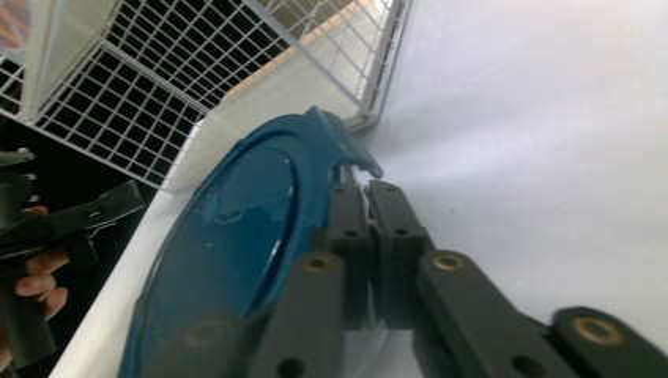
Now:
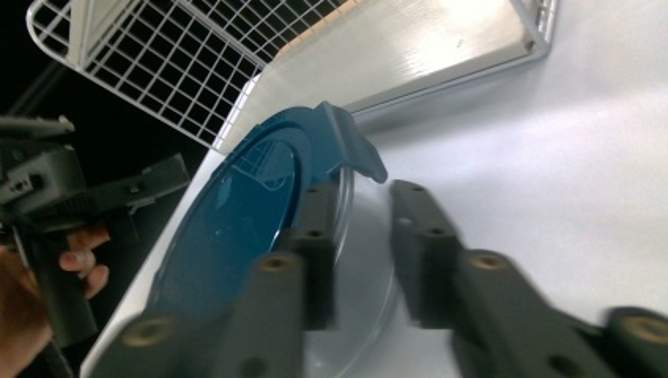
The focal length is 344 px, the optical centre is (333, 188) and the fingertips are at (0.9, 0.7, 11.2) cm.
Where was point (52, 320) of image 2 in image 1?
[11, 343]
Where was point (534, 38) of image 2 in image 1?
[366, 113]
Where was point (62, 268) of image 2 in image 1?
[18, 294]
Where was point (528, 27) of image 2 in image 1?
[361, 107]
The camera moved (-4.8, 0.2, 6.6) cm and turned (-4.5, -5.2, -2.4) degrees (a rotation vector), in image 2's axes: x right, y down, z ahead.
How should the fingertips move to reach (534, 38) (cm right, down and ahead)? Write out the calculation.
Same point in image 1: (366, 113)
Lens distortion: small
Corrected for the turn = (366, 113) rotated by (4.5, 5.2, 2.4) degrees = (403, 85)
Disparity in x = 403 - 534 = -131 px
Pixels from centre = 403 - 333 = 70 px
Depth = (focal length * move right - pixels from centre * move ahead) / disparity = (344 * (-4.8) - 70 * 6.6) / (-131) = (-1651.2 - 462) / (-131) = -2113.2 / (-131) = 16.1 cm
Right of the camera = (x - centre x) * depth / focal length = (534 - 333) * 16.1 / 344 = 9.4 cm
Down from the camera = (y - centre y) * depth / focal length = (38 - 188) * 16.1 / 344 = -7.0 cm
Offset = (right, down, depth) - fingertips = (9.4, -7.0, 16.1) - (0.9, 0.7, 11.2) = (8.5, -7.7, 4.9) cm
Between the fingers? no
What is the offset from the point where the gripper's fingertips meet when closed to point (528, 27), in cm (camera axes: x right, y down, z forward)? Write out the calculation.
Same point in image 1: (361, 107)
Lens distortion: small
Corrected for the turn = (361, 107) rotated by (4.5, 5.2, 2.4) degrees = (398, 79)
Disparity in x = 398 - 528 = -130 px
Pixels from centre = 398 - 333 = 65 px
Depth = (focal length * move right - pixels from centre * move ahead) / disparity = (344 * (-4.8) - 65 * 6.6) / (-130) = (-1651.2 - 429) / (-130) = -2080.2 / (-130) = 16.0 cm
Right of the camera: about 9.2 cm
Down from the camera: about -7.6 cm
Offset = (right, down, depth) - fingertips = (9.2, -7.6, 16.0) - (0.9, 0.7, 11.2) = (8.3, -8.3, 4.8) cm
Between the fingers? no
